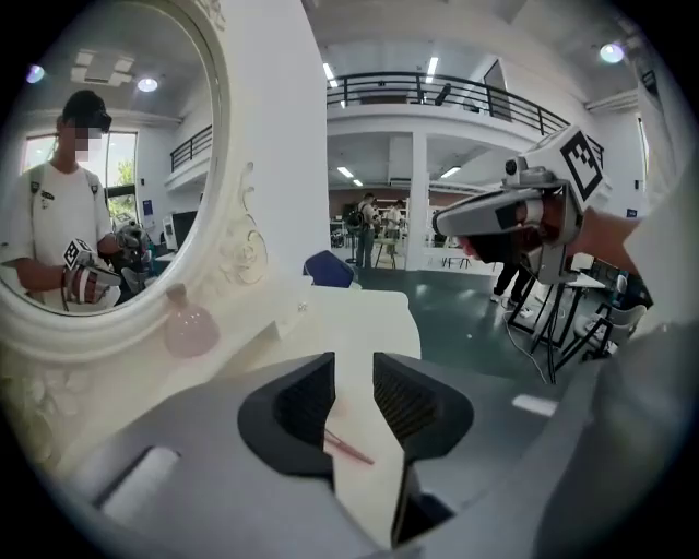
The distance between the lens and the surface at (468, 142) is 2.03 m.
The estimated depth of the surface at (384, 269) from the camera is 3.41 m.
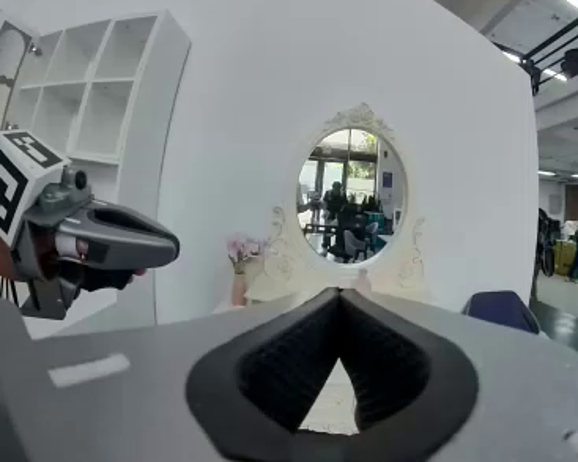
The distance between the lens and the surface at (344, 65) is 0.84 m.
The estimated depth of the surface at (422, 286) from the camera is 0.92 m.
